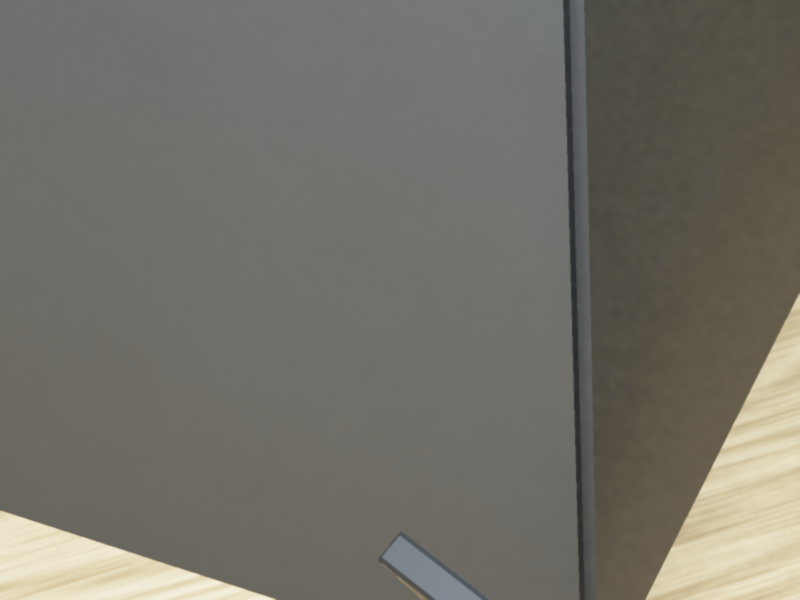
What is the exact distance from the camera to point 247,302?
2.657ft

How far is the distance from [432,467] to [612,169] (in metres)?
0.12

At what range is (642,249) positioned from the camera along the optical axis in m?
0.79

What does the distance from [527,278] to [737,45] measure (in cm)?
10.8

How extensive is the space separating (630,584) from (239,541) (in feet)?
0.36

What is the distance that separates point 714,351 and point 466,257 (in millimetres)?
149

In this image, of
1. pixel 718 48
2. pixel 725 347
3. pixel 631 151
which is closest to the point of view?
pixel 631 151

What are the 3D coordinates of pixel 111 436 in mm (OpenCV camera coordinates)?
(-81, 38, 878)

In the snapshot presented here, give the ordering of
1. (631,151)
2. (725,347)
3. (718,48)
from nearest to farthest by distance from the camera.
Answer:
1. (631,151)
2. (718,48)
3. (725,347)

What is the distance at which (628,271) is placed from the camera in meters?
0.78

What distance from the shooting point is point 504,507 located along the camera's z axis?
32.41 inches

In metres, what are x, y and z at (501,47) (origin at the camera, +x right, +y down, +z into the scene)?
(0.023, -0.057, 0.707)

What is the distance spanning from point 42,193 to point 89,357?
0.198 ft

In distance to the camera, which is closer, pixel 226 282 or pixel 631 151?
pixel 631 151

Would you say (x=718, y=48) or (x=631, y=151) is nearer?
(x=631, y=151)

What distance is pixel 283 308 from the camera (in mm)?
805

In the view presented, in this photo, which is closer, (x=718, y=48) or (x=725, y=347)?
(x=718, y=48)

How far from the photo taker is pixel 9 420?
89.4cm

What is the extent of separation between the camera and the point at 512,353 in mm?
779

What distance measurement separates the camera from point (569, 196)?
2.402 ft

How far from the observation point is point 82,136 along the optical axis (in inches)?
31.18

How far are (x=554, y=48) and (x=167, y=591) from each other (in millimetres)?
266

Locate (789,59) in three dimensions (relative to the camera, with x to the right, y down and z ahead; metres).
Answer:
(0.109, -0.067, 0.880)
